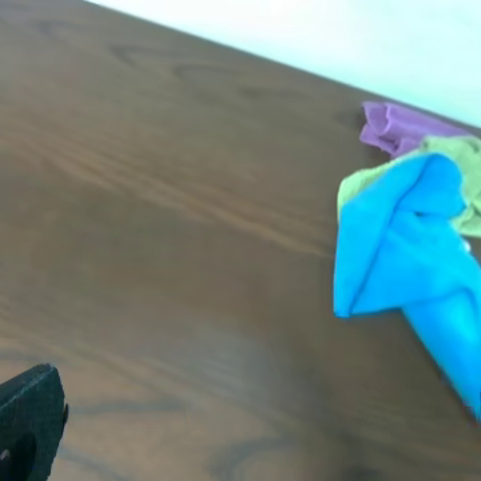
the blue cloth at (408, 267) distance from viewpoint = 0.42 m
fingertip-to-blue cloth lateral offset = 0.13 m right
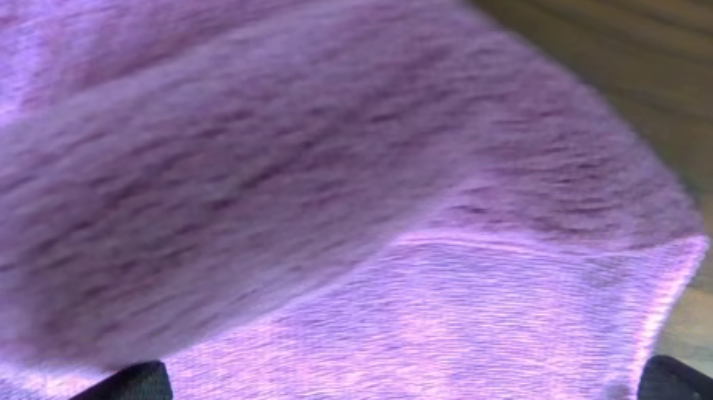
the purple cloth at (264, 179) distance from viewpoint = 0.11 m
fingertip-to-purple cloth lateral offset = 0.03 m left
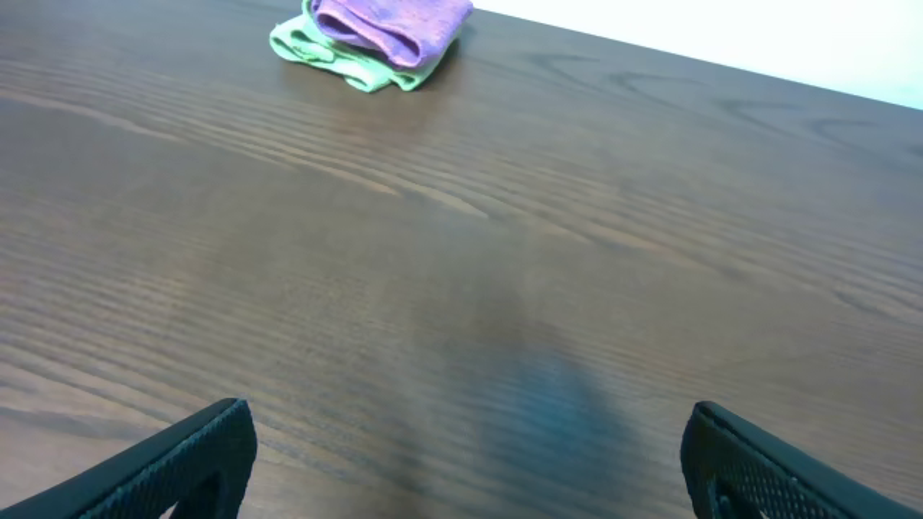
the purple cloth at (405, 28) distance from viewpoint = 0.37 m
fingertip-to-purple cloth lateral offset = 0.05 m left
